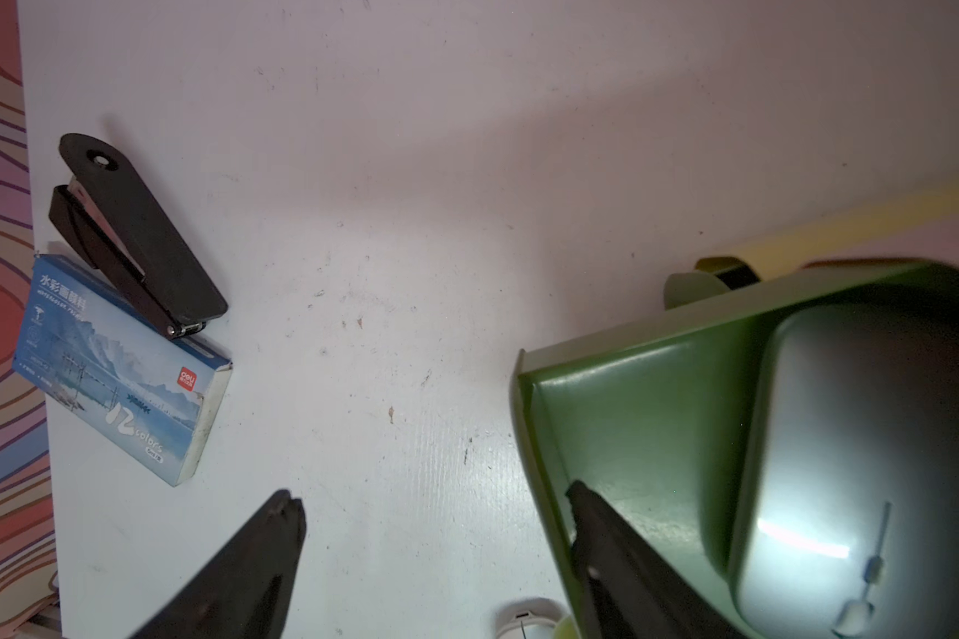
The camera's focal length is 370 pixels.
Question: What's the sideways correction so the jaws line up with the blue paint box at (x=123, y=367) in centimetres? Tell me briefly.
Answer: For the blue paint box at (x=123, y=367): 23.6 cm left.

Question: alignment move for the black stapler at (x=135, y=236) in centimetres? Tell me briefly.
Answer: I'd say 20.3 cm left and 1.2 cm up.

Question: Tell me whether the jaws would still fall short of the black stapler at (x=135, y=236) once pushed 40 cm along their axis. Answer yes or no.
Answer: no

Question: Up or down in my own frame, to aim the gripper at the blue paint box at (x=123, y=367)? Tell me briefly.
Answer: Move down.

